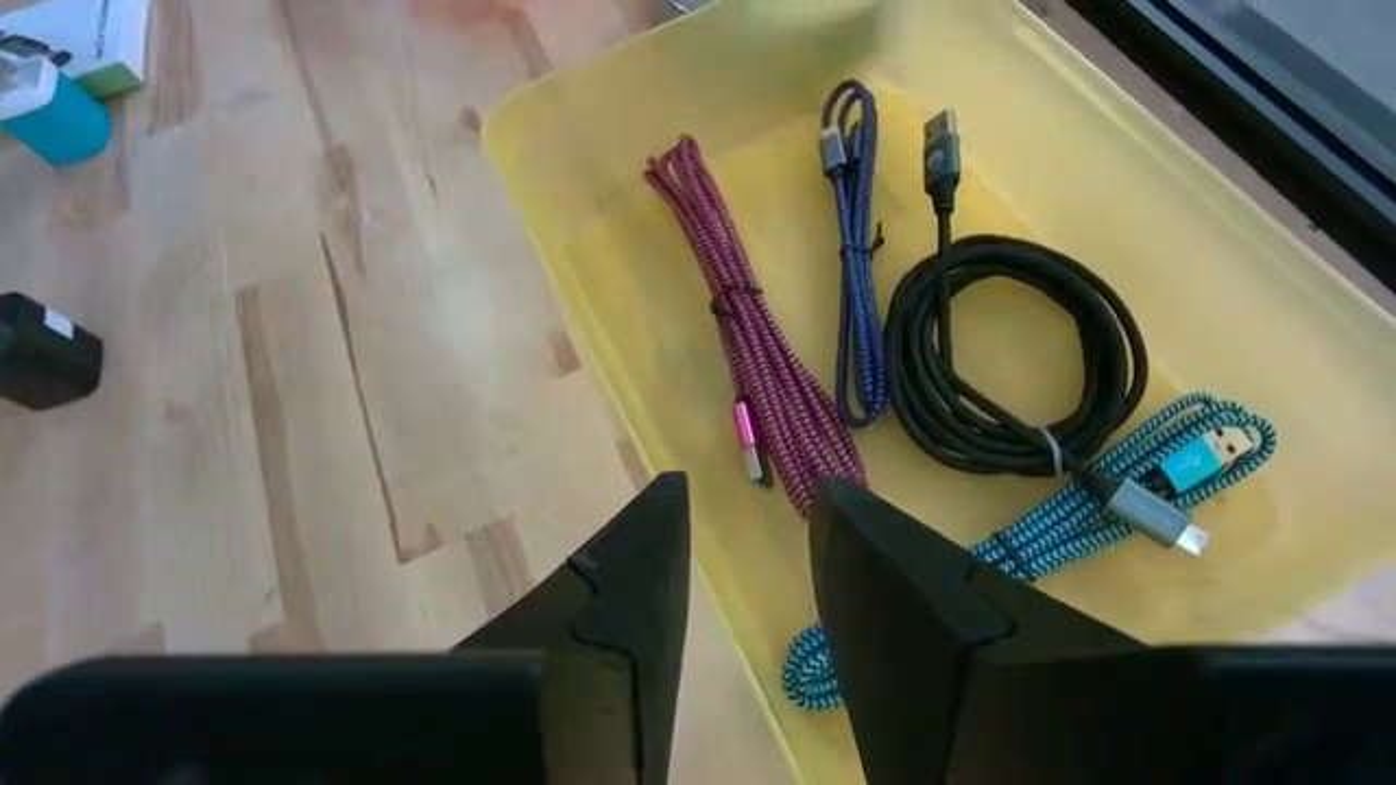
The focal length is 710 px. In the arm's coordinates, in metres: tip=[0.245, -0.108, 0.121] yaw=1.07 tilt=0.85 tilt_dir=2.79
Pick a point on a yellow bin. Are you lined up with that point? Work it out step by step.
Yellow bin: at (1268, 336)
Spot straight below the gripper: (793, 640)
Gap right in the image ≈ 0.167 m
Gap up in the image ≈ 0.095 m
Image right, in the arm's axes = (cos(yaw), sin(yaw)) = (cos(1.07), sin(1.07)) = (0.480, 0.877)
Image up, in the arm's axes = (-sin(yaw), cos(yaw)) = (-0.877, 0.480)
Move = gap right × image right + gap up × image up = 0.167 × (0.480, 0.877) + 0.095 × (-0.877, 0.480) = (-0.003, 0.192) m
Target = tip + move = (0.245, -0.108) + (-0.003, 0.192) = (0.242, 0.084) m
Distance to move = √((-0.003)² + 0.192²) = 0.192 m
Lined up (within 0.02 m)? 0.192 ≥ 0.02, so no
